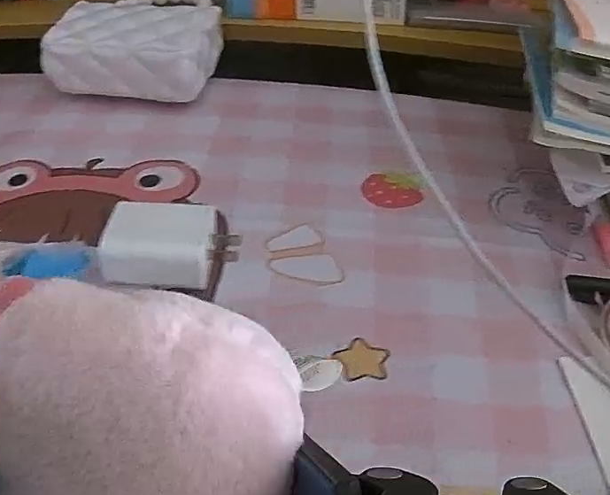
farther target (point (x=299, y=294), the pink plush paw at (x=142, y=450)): point (x=299, y=294)
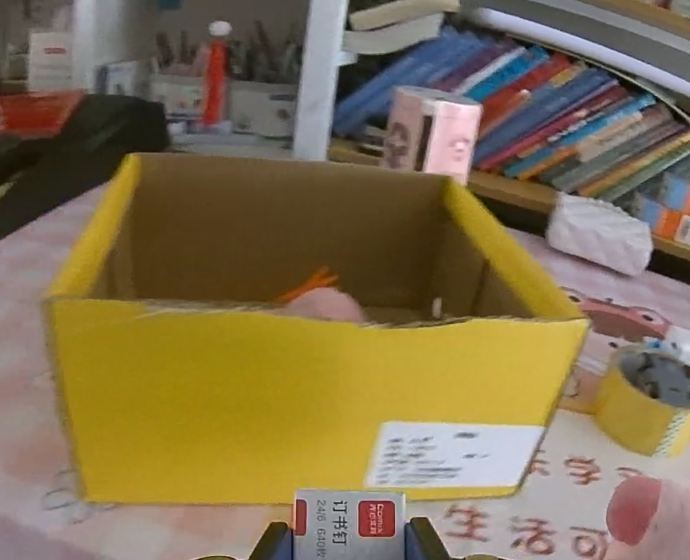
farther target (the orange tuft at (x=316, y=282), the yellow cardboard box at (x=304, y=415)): orange tuft
